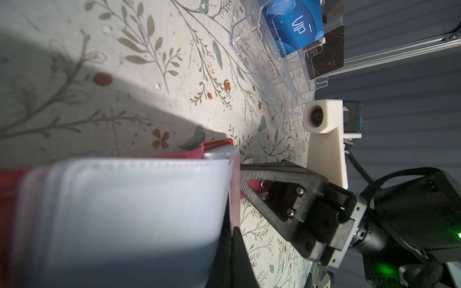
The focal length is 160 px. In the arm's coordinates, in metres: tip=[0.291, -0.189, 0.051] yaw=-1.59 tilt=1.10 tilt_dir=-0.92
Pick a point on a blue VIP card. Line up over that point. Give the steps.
Blue VIP card: pixel (293, 17)
Where the gripper would land: (187, 223)
Gap right in the picture ≈ 0.090 m
Gap up in the picture ≈ 0.190 m
Picture right, in the arm's axes = (cos(yaw), sin(yaw)) = (cos(-1.59), sin(-1.59)) = (-0.019, -1.000)
Picture up, in the arm's axes = (-sin(yaw), cos(yaw)) = (1.000, -0.019)
Move = gap right * picture right + gap up * picture up = 0.090 * (-0.019, -1.000) + 0.190 * (1.000, -0.019) = (0.188, -0.094) m
Goal = tip + move = (0.291, -0.189) + (0.188, -0.094) = (0.479, -0.283) m
Distance to move = sqrt(0.188^2 + (-0.094)^2) = 0.210 m
Lined up to begin with (within 0.02 m)? 0.210 >= 0.02, so no
